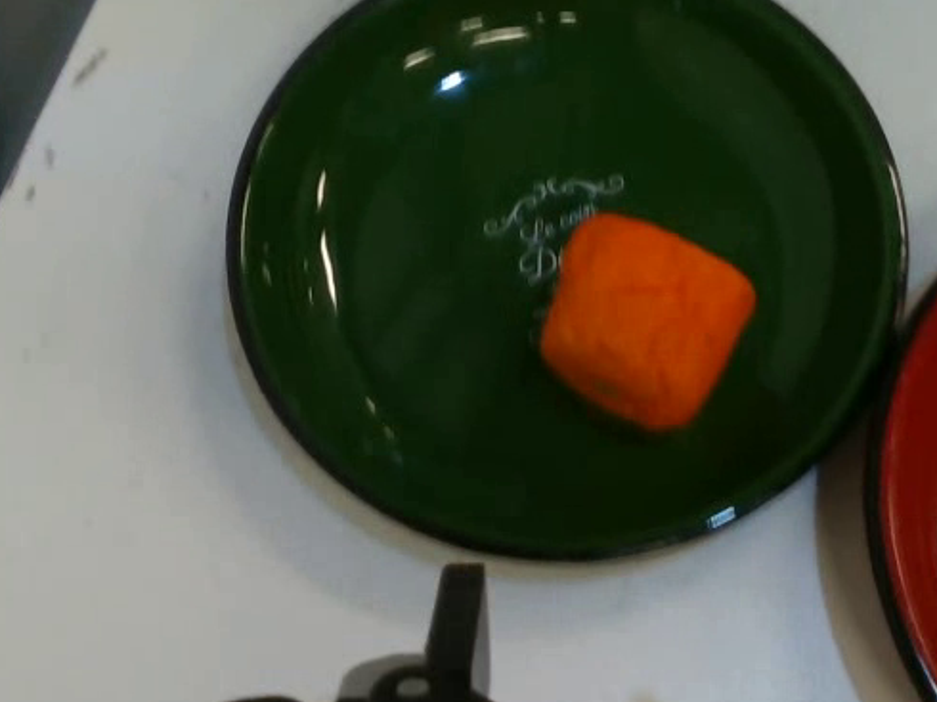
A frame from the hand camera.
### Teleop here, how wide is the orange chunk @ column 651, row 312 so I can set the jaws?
Approximately 5.7 cm.

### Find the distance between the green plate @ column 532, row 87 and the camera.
The depth is 43.1 cm.

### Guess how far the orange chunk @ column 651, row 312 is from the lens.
Roughly 34.6 cm.

